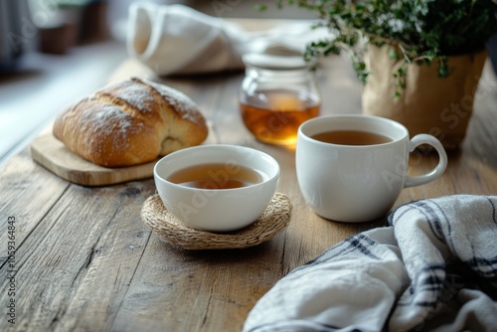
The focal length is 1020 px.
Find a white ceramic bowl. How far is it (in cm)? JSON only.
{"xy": [217, 199], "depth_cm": 83.9}
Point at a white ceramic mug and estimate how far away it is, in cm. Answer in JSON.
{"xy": [358, 167], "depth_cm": 88.3}
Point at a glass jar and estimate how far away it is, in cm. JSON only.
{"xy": [277, 96], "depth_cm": 110.9}
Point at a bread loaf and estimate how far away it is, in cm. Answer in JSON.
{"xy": [129, 123], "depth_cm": 100.5}
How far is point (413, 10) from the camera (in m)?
1.008
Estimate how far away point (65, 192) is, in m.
0.976
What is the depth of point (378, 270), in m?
0.777
